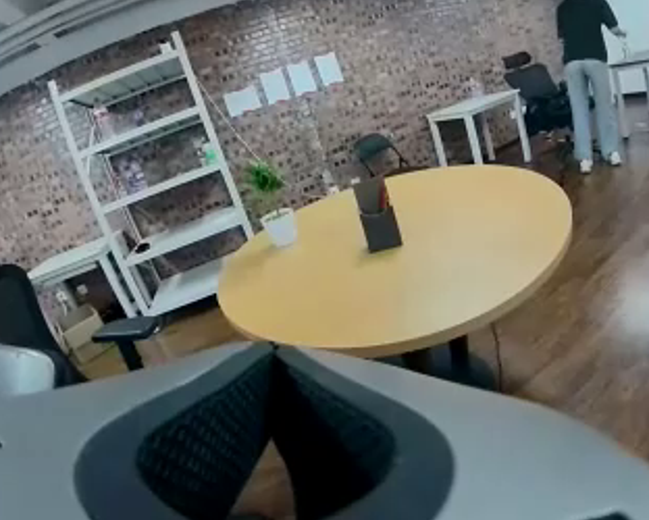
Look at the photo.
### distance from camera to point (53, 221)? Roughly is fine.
7 feet

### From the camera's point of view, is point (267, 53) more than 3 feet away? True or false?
true

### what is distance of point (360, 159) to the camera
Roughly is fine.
8 feet

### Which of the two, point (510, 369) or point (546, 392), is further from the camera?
point (510, 369)

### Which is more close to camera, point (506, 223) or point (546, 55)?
point (506, 223)

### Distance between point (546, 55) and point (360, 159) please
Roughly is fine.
10 feet

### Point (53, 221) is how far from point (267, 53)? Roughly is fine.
8 feet

